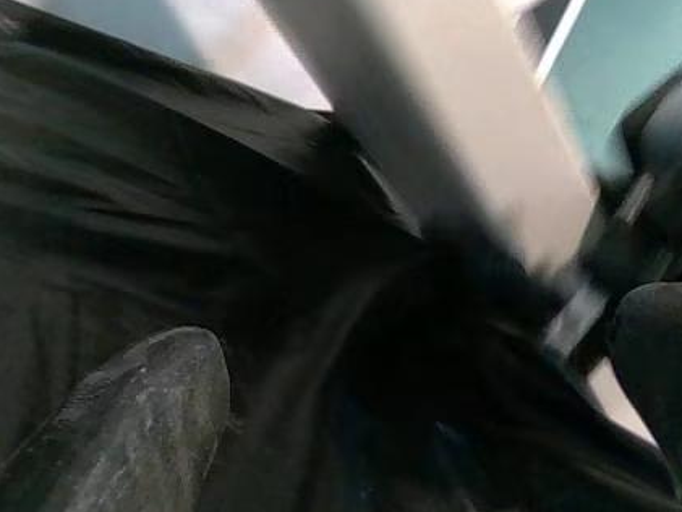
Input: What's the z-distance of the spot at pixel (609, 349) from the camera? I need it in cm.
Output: 10.7 centimeters.
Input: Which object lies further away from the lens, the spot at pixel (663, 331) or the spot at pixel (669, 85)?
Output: The spot at pixel (669, 85).
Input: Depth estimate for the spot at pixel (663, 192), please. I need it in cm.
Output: 14.3 centimeters.
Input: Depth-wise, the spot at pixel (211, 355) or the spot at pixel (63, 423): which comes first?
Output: The spot at pixel (63, 423).
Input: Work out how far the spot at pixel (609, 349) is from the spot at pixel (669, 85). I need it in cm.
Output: 7.0 centimeters.
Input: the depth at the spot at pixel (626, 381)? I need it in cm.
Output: 10.1 centimeters.
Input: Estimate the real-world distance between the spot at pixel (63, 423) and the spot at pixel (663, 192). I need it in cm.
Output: 12.9 centimeters.
